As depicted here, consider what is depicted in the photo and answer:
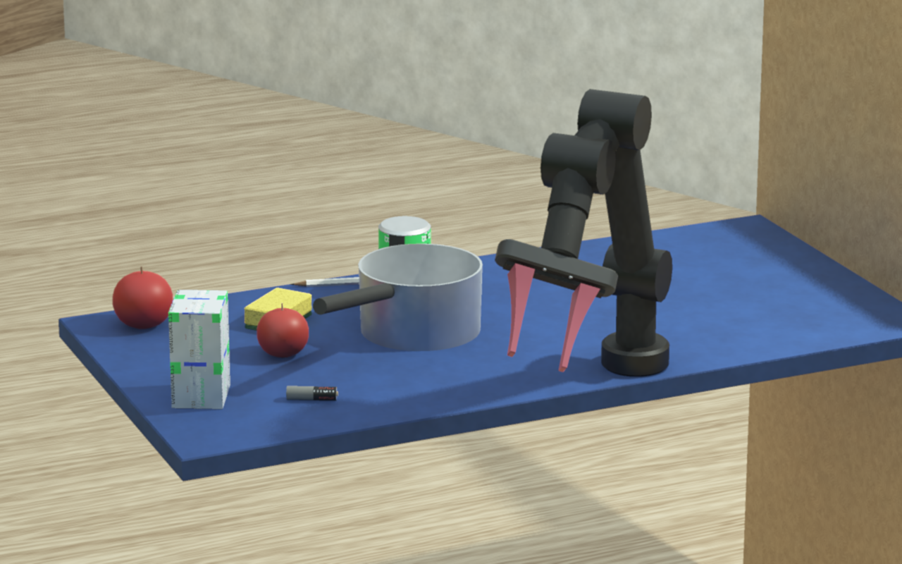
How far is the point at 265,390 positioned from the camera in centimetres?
395.4

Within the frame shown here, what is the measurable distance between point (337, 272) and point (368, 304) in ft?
7.20

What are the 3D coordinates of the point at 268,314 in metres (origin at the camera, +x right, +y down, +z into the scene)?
(-0.244, 0.044, 4.043)

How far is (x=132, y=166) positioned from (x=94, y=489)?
5.934 ft

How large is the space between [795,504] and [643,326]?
760 mm

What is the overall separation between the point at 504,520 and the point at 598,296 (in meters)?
1.46

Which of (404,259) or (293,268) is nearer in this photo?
(404,259)

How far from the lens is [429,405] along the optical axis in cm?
390.4

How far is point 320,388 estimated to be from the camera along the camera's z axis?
3.91 metres

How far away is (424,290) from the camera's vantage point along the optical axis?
405.1cm

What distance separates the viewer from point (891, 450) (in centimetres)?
434.4

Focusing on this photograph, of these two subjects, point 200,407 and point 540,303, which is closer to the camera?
point 200,407

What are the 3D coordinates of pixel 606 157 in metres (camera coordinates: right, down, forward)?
(0.195, -0.156, 3.777)

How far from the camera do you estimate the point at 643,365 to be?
398.7 centimetres

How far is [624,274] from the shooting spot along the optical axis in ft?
12.99

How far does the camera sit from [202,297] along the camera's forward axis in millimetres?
3898

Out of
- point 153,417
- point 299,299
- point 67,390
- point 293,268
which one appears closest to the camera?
point 153,417

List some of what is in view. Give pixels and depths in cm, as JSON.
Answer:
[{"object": "pot", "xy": [415, 297], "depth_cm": 405.4}, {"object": "battery", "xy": [311, 393], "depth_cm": 391.0}]
